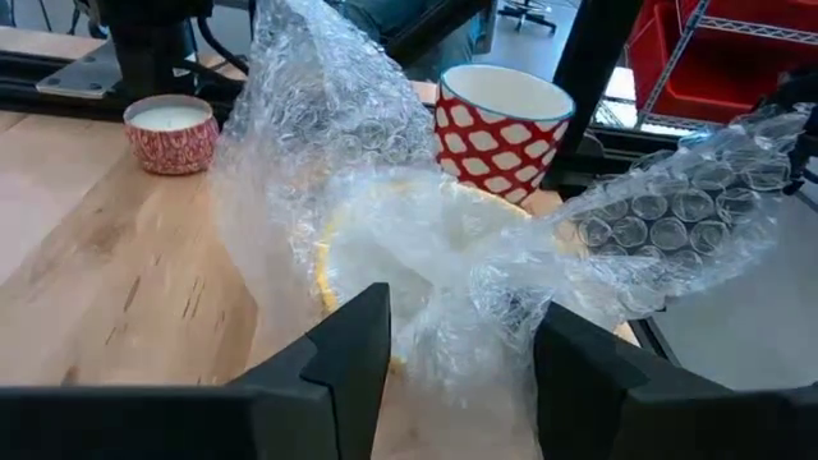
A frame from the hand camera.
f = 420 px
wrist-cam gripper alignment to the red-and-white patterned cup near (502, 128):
right 40 mm and up 32 mm
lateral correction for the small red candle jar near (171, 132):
left
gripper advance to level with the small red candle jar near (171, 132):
187 mm
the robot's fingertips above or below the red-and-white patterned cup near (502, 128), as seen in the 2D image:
below
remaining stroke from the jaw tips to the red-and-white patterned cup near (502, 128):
141 mm
